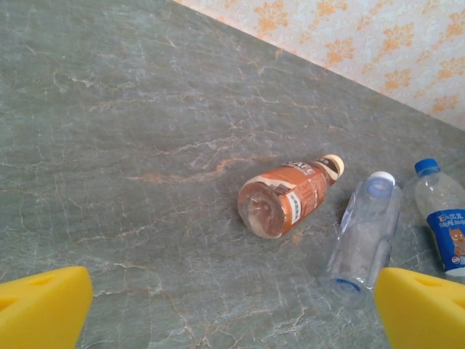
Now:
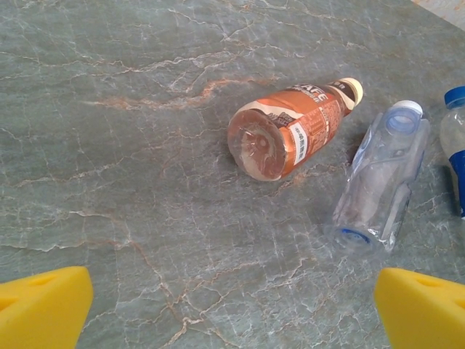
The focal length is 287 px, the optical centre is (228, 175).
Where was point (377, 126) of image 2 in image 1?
[359, 193]
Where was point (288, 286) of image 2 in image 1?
[293, 333]
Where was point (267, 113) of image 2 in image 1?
[268, 184]
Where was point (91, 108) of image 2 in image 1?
[133, 182]
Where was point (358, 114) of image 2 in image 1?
[343, 183]
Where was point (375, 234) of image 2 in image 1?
[363, 282]
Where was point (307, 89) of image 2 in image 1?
[298, 165]
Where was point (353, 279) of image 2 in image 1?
[351, 329]
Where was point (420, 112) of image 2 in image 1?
[392, 180]
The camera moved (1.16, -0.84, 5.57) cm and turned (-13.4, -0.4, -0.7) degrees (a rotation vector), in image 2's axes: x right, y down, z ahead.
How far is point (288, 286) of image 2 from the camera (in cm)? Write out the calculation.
Same point in image 1: (293, 333)
Lens distortion: small
Corrected for the turn = (293, 333) rotated by (13.4, 0.4, 0.7) degrees = (288, 255)
Shift in y = 255 − 286 = -31 px
Pixels from centre = 255 − 175 = 80 px
Depth = (focal length × move down − pixels from centre × move ahead) / shift = (287 × (-0.84) − 80 × 5.57) / (-31) = (-241.08 − 445.6) / (-31) = -686.68 / (-31) = 22.2 cm
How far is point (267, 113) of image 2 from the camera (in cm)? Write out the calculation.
Same point in image 1: (268, 184)
Lens distortion: small
Corrected for the turn = (268, 184) rotated by (13.4, 0.4, 0.7) degrees = (271, 117)
Shift in x = 271 − 267 = 4 px, too small to triangulate
Depth by eye ≈ 19.6 cm
